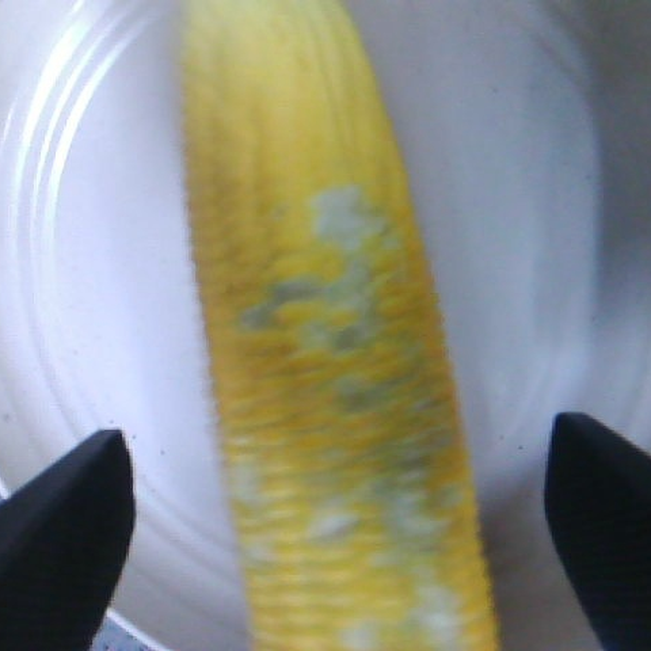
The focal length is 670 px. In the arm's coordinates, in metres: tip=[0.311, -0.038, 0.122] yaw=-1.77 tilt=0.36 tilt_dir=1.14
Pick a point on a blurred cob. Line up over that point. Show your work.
Blurred cob: at (328, 271)
Spot straight below the gripper: (335, 467)
Error right in the image: about 0.000 m
Error up in the image: about 0.037 m
Image right, in the arm's axes = (cos(yaw), sin(yaw)) = (cos(-1.77), sin(-1.77)) = (-0.198, -0.980)
Image up, in the arm's axes = (-sin(yaw), cos(yaw)) = (0.980, -0.198)
Move = error right * image right + error up * image up = 0.000 * (-0.198, -0.980) + 0.037 * (0.980, -0.198) = (0.036, -0.007) m
Target = tip + move = (0.311, -0.038) + (0.036, -0.007) = (0.347, -0.045) m
Distance to move = sqrt(0.036^2 + (-0.007)^2) = 0.037 m
Lined up before the move (within 0.02 m)? 0.037 >= 0.02, so no
